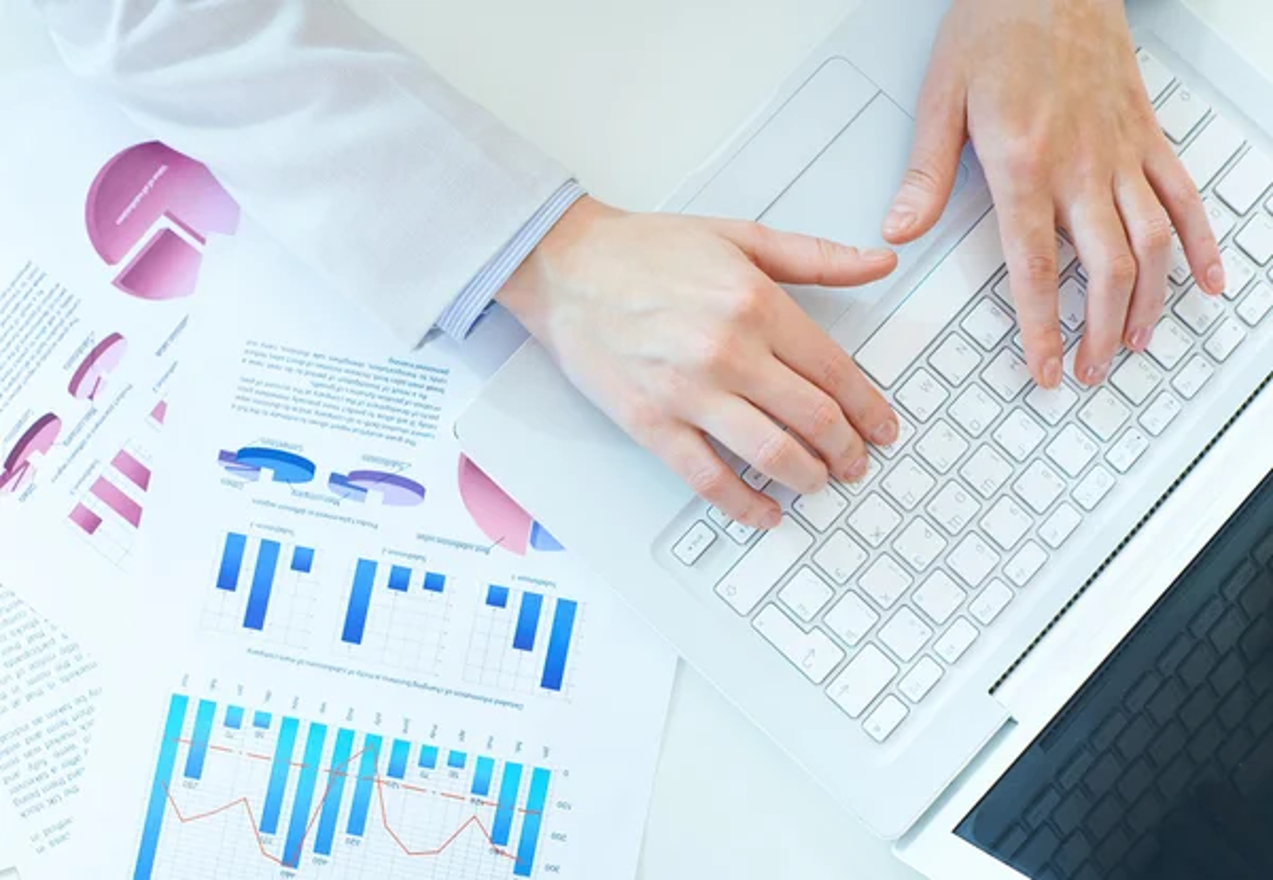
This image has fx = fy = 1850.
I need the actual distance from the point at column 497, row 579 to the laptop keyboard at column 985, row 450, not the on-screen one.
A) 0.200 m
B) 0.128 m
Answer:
A
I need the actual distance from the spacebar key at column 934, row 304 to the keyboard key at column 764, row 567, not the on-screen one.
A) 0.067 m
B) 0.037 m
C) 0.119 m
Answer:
C
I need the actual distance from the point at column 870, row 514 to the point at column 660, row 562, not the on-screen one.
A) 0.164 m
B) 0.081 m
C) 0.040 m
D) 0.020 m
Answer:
B
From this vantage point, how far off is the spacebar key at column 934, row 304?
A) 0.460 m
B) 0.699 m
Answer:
B
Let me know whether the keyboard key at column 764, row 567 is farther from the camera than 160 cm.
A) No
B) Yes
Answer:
A
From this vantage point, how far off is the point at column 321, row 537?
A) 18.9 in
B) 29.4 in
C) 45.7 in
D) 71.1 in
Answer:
B
